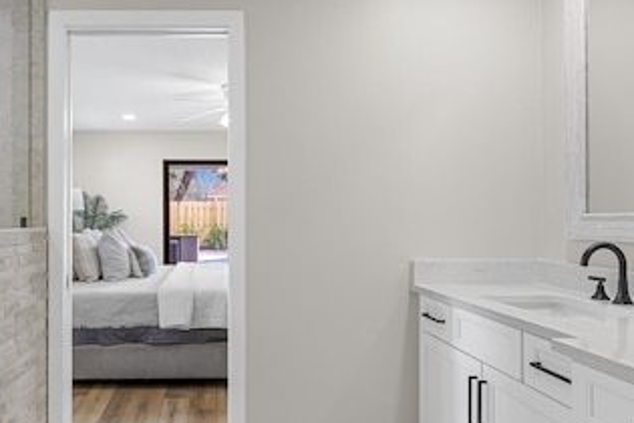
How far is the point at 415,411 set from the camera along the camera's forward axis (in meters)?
2.78

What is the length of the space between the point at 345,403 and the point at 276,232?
33.7 inches

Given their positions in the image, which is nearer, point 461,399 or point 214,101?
point 461,399

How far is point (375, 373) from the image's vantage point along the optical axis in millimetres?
2763

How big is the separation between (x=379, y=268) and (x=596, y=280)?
86 centimetres

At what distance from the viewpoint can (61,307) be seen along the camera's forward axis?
2585 mm

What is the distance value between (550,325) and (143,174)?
23.1 feet

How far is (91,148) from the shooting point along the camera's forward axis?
7912mm

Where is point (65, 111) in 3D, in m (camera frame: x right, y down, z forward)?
(-1.18, -0.46, 2.62)

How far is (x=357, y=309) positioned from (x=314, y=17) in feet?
4.49

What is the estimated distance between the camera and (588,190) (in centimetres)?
261

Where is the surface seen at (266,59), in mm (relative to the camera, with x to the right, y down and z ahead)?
(-246, -698, 2738)

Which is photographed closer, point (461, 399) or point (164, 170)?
point (461, 399)

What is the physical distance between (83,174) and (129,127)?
97cm

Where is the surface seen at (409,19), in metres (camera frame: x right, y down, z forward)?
(0.41, -0.89, 2.86)

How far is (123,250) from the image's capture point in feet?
16.9

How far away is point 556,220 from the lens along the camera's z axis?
9.17ft

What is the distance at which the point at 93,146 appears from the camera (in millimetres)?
7917

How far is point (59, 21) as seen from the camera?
260 centimetres

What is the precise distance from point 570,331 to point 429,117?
1404 mm

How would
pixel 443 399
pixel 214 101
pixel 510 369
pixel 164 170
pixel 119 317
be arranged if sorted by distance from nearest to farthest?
pixel 510 369 → pixel 443 399 → pixel 119 317 → pixel 214 101 → pixel 164 170

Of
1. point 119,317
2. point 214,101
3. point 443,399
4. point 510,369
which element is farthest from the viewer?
point 214,101
